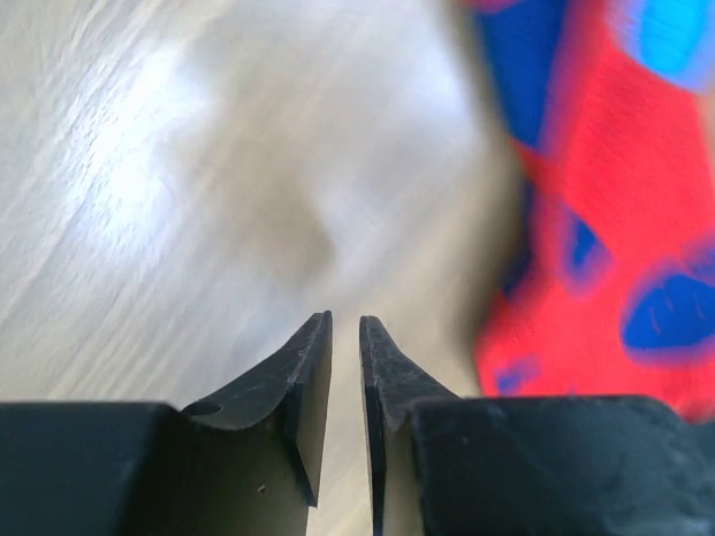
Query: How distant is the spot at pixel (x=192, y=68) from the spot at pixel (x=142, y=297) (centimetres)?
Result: 8.6 centimeters.
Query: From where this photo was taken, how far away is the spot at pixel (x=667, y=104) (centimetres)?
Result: 17.8 centimeters.
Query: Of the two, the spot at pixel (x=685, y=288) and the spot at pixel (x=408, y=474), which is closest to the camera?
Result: The spot at pixel (x=408, y=474).
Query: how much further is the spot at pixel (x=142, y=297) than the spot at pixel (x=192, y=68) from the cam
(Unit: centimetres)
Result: 2.5 centimeters.
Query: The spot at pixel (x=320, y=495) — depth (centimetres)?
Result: 23.2 centimeters.
